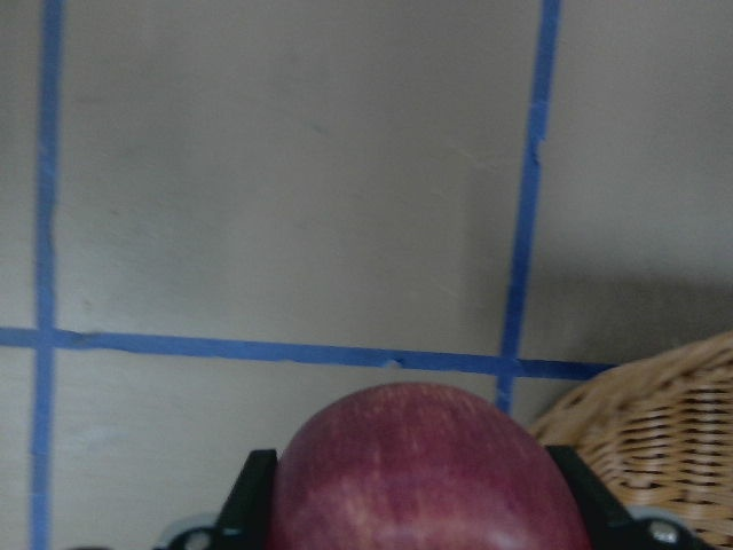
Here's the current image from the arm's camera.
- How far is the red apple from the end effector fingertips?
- 3 cm
